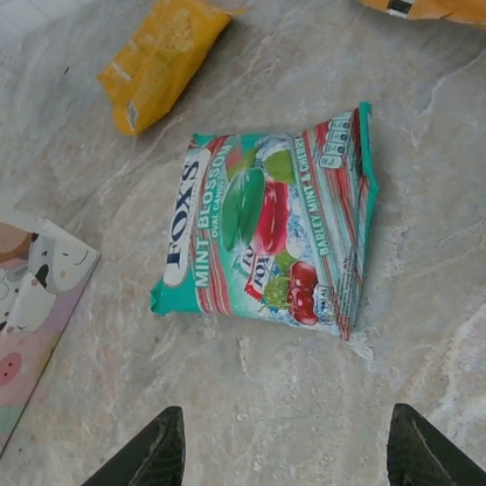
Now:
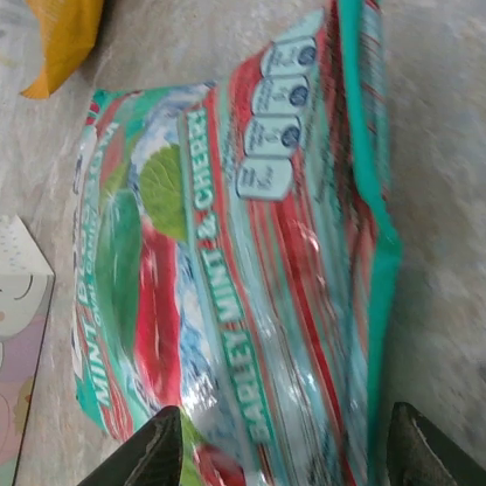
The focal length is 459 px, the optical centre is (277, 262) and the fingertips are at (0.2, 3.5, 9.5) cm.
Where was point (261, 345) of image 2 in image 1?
[326, 220]
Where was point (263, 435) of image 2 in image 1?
[325, 251]
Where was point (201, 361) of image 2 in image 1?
[299, 227]
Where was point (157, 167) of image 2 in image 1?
[276, 158]
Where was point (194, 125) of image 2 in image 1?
[298, 143]
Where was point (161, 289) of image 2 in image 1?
[279, 203]
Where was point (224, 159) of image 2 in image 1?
[313, 155]
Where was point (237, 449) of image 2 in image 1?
[313, 260]
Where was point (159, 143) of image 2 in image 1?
[278, 149]
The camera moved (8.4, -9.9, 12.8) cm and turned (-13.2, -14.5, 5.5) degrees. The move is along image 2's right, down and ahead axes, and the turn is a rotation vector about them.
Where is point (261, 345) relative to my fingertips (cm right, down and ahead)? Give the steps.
In image 1: (326, 220)
Lens distortion: small
Without the rotation = (326, 220) rotated by (13.2, 14.5, -5.5) degrees = (445, 91)
Shift in y = 91 - 345 = -254 px
Pixels from centre = 91 - 262 = -171 px
Depth = (focal length × move down - pixels from centre × move ahead) / shift = (459 × (-9.9) - (-171) × 12.8) / (-254) = (-4544.1 - (-2188.8)) / (-254) = -2355.3 / (-254) = 9.3 cm
Right of the camera = (x - centre x) × depth / focal length = (261 - 277) × 9.3 / 459 = -0.3 cm
Down from the camera = (y - centre y) × depth / focal length = (345 - 262) × 9.3 / 459 = 1.7 cm
From the fingertips = (right, down, depth) - fingertips = (-0.3, 1.7, 9.3) - (0.2, 3.5, 9.5) = (-0.5, -1.8, -0.2) cm
Is that point where the fingertips would close? maybe
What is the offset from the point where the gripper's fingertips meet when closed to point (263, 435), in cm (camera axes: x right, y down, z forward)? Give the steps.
In image 1: (325, 251)
Lens distortion: small
Without the rotation = (325, 251) rotated by (13.2, 14.5, -5.5) degrees = (446, 127)
Shift in y = 127 - 435 = -308 px
Pixels from centre = 127 - 262 = -135 px
Depth = (focal length × move down - pixels from centre × move ahead) / shift = (459 × (-9.9) - (-135) × 12.8) / (-308) = (-4544.1 - (-1728)) / (-308) = -2816.1 / (-308) = 9.1 cm
Right of the camera = (x - centre x) × depth / focal length = (263 - 277) × 9.1 / 459 = -0.3 cm
Down from the camera = (y - centre y) × depth / focal length = (435 - 262) × 9.1 / 459 = 3.4 cm
From the fingertips = (right, down, depth) - fingertips = (-0.3, 3.4, 9.1) - (0.2, 3.5, 9.5) = (-0.5, -0.1, -0.4) cm
Is that point where the fingertips would close? yes
